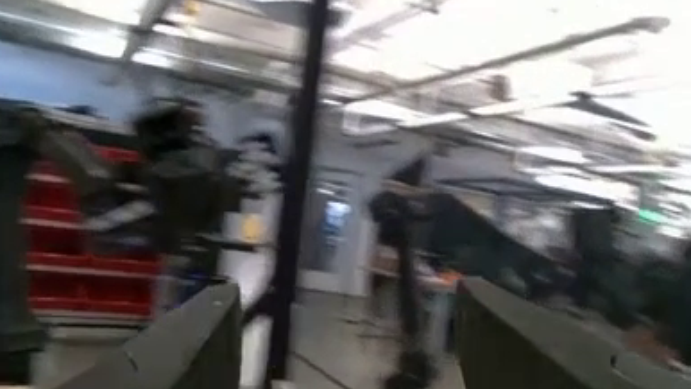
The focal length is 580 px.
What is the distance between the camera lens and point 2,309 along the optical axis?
2.150 feet

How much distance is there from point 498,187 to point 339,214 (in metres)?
1.464

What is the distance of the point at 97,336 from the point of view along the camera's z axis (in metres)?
4.407

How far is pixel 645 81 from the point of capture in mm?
4635

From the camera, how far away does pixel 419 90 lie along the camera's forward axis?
5333 mm

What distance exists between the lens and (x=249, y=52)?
202.15 inches

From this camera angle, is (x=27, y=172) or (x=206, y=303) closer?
(x=206, y=303)

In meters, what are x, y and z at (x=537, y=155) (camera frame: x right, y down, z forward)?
(1.684, -0.345, 5.265)

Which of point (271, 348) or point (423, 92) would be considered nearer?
point (271, 348)

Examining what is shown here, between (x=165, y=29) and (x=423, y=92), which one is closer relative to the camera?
(x=165, y=29)

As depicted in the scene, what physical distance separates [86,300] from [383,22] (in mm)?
3241

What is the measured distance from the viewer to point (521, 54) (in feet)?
15.352

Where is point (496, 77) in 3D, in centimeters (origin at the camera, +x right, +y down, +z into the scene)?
(126.2, -97.9, 501.5)

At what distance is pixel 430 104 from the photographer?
540.9cm

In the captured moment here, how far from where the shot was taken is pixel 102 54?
486.9cm

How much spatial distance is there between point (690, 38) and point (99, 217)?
4672 mm

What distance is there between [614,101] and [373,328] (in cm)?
301.0

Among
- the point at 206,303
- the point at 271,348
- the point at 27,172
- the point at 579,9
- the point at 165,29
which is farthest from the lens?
the point at 165,29

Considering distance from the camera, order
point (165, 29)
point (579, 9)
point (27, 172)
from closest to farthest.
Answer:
1. point (27, 172)
2. point (579, 9)
3. point (165, 29)

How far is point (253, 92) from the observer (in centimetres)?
518.8

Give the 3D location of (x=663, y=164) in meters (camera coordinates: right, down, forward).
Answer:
(2.641, -0.252, 5.042)

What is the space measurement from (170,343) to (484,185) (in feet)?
17.927

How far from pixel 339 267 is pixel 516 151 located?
193.8 centimetres
